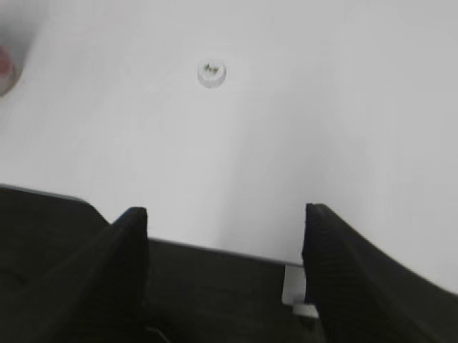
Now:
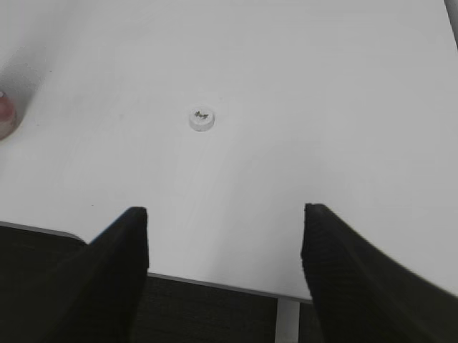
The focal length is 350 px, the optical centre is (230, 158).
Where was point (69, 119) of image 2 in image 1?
[69, 73]
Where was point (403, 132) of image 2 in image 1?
[431, 91]
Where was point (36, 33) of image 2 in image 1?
out of view
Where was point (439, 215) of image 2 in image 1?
out of view
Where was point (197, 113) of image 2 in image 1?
[207, 67]
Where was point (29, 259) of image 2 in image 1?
[47, 201]
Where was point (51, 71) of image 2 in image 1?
[48, 18]
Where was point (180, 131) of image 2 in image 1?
[187, 87]
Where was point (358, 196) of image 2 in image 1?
[374, 162]
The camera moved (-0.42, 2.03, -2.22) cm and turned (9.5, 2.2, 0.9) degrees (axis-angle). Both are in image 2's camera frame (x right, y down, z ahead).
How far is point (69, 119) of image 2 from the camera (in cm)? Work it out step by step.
In image 1: (69, 73)
Lens distortion: small
Without the rotation = (69, 73) rotated by (-9.5, -2.2, -0.9) degrees = (56, 134)
Shift in y = 134 − 119 = 15 px
Pixels from centre = 134 − 158 = -24 px
Depth = (focal length × move down − pixels from centre × move ahead) / shift = (350 × 2.03 − (-24) × (-2.22)) / 15 = (710.5 − 53.28) / 15 = 657.22 / 15 = 43.8 cm
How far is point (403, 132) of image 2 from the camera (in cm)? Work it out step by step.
In image 1: (431, 91)
Lens distortion: small
Without the rotation = (431, 91) rotated by (-9.5, -2.2, -0.9) degrees = (410, 148)
Shift in y = 148 − 132 = 16 px
Pixels from centre = 148 − 158 = -10 px
Depth = (focal length × move down − pixels from centre × move ahead) / shift = (350 × 2.03 − (-10) × (-2.22)) / 16 = (710.5 − 22.2) / 16 = 688.3 / 16 = 43.0 cm
